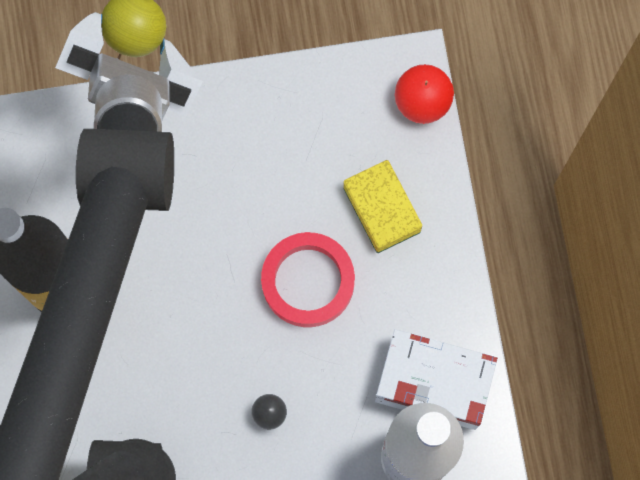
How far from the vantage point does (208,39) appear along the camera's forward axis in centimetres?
263.2

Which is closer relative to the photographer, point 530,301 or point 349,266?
point 349,266

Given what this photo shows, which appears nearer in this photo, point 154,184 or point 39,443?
point 39,443

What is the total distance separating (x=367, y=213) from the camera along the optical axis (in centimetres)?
160.6

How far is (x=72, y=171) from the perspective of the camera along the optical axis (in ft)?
5.426

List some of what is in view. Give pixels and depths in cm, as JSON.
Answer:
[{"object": "ball", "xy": [269, 411], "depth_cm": 154.5}, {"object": "bottle", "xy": [422, 443], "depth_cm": 130.0}]

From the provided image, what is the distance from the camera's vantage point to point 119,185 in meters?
1.099

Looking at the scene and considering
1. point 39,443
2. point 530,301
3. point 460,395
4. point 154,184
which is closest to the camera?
point 39,443

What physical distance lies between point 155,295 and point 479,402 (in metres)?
0.391

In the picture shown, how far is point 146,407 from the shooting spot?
1.587 m

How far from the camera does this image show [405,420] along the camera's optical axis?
1.371m

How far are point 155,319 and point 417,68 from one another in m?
0.418

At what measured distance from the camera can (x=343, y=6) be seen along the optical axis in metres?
2.645

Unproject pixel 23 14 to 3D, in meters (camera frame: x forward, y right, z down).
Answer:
(2.647, -0.559, -0.425)

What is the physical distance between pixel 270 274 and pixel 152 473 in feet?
0.923

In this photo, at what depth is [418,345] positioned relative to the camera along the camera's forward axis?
1540mm

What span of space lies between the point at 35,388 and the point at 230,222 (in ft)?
2.257

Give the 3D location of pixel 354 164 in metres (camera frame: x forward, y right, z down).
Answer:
(1.653, 0.041, -0.089)
